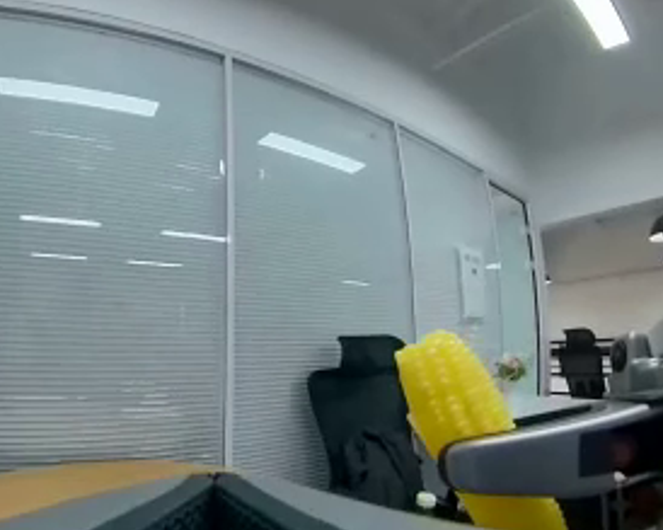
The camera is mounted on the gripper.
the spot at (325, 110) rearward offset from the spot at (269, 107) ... 0.24 m.
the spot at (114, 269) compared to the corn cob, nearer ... The corn cob.
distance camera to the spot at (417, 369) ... 0.20 m.
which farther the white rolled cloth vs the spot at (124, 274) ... White rolled cloth not visible.
